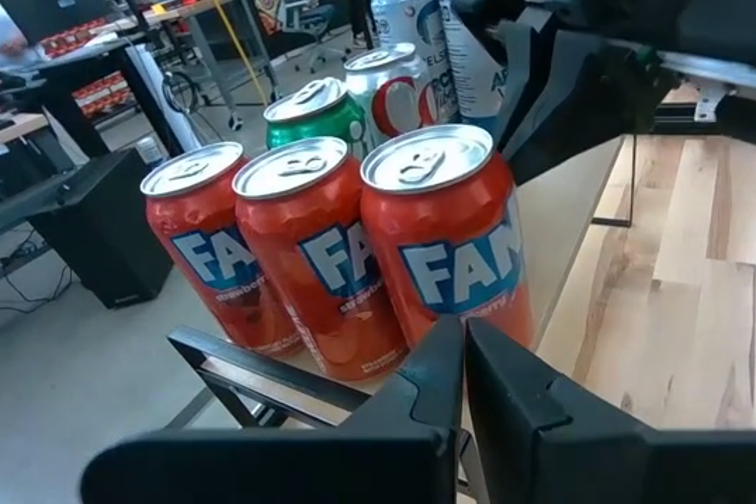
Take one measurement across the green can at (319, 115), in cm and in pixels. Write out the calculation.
Actual span ≈ 6.0 cm
Edges: (266, 109), (364, 120)
Span in the image = √((364 − 266)² + (120 − 109)²) = 99 px
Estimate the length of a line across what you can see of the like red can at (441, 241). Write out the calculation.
Actual span ≈ 5.7 cm
Edges: (375, 250), (518, 231)
Span in the image = √((518 − 375)² + (250 − 231)²) = 144 px
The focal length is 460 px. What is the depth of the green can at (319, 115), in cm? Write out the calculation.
Distance = focal length × actual span / span in the image = 460 × 6.0 / 99 = 27.9 cm
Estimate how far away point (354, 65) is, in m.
0.328
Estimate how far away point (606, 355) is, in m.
0.401
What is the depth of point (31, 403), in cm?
178.0
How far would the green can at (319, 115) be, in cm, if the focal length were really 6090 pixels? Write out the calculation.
Distance = focal length × actual span / span in the image = 6090 × 6.0 / 99 = 369.1 cm
